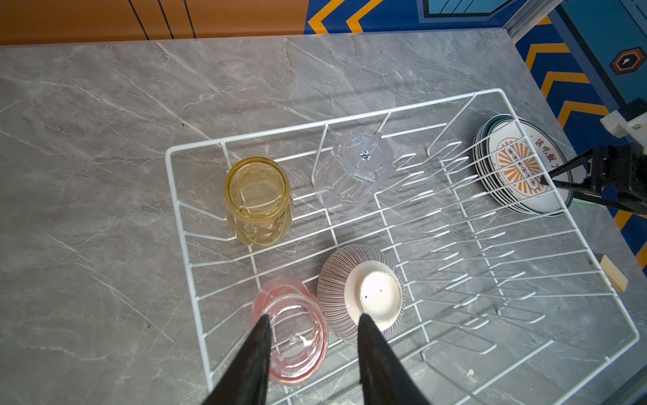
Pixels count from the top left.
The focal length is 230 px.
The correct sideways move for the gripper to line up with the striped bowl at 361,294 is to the right.
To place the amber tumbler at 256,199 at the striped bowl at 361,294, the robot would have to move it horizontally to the right in the image.
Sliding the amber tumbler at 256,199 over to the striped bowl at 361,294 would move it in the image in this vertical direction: down.
